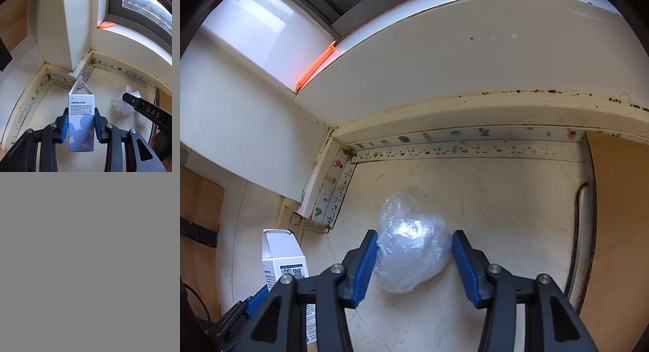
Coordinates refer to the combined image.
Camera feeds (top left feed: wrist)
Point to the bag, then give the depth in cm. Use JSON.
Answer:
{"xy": [122, 105], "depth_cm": 15.8}

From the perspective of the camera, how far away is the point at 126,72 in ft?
0.761

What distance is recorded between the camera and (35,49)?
5.67 inches

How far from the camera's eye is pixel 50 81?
21.4 centimetres

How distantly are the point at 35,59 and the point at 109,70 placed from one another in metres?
0.208

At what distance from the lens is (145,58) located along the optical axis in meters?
0.174

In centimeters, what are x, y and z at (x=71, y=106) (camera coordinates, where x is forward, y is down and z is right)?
(10.2, 2.6, -1.8)

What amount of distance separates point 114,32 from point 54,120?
25.7cm

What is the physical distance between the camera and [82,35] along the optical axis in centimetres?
15.0

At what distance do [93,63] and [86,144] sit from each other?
22.0 centimetres

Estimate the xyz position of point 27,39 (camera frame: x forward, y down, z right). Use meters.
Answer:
(0.112, -0.095, -0.114)

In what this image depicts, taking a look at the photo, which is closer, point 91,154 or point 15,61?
point 15,61

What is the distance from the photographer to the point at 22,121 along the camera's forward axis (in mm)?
148

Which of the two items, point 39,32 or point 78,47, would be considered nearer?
point 39,32

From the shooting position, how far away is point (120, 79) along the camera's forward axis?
230mm

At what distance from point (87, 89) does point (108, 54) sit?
0.154 metres

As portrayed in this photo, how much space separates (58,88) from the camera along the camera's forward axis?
20.6cm

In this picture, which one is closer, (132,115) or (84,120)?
(84,120)
